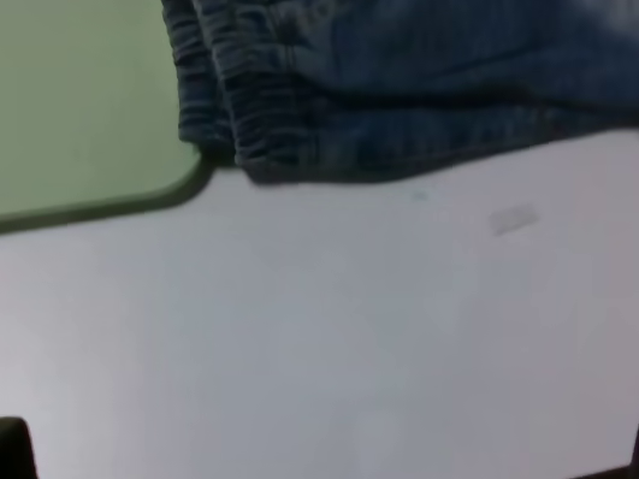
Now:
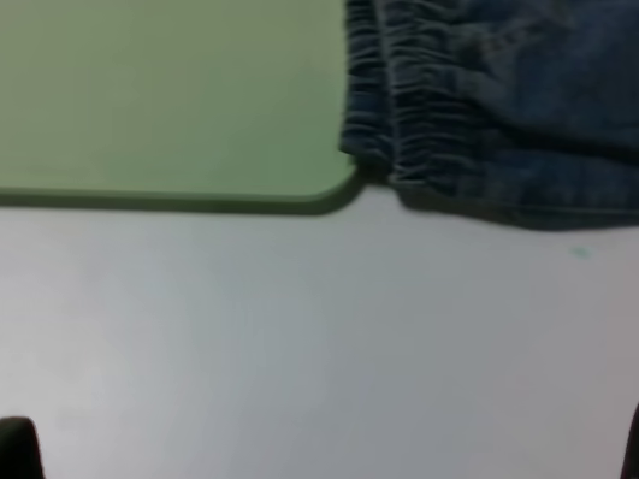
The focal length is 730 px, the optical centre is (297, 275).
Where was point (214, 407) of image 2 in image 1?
[107, 407]
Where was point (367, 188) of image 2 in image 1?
[217, 171]
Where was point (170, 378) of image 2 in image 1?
[58, 389]
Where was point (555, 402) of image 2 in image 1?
[418, 335]
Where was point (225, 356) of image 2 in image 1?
[109, 357]
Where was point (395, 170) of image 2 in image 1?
[237, 151]
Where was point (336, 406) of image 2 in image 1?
[223, 381]
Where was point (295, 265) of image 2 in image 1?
[161, 257]
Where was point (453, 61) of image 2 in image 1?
[272, 40]
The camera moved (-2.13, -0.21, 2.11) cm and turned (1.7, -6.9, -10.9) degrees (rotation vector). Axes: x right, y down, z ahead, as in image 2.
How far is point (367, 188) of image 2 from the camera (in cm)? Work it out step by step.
In image 1: (217, 171)
Lens distortion: small
With the camera's turn undone = (217, 171) rotated by (-1.7, 6.9, 10.9) degrees = (324, 188)
Parallax in x = 324 - 367 = -43 px
Pixels from centre = 324 - 297 = 27 px
Depth = (focal length × move right - pixels from centre × move ahead) / parallax = (730 × (-2.13) - 27 × 2.11) / (-43) = (-1554.9 - 56.97) / (-43) = -1611.87 / (-43) = 37.5 cm
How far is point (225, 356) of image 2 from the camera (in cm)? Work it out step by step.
In image 1: (109, 357)
Lens distortion: small
With the camera's turn undone = (109, 357) rotated by (-1.7, 6.9, 10.9) degrees = (186, 349)
Parallax in x = 186 - 225 = -39 px
Pixels from centre = 186 - 297 = -111 px
Depth = (focal length × move right - pixels from centre × move ahead) / parallax = (730 × (-2.13) - (-111) × 2.11) / (-39) = (-1554.9 - (-234.21)) / (-39) = -1320.69 / (-39) = 33.9 cm
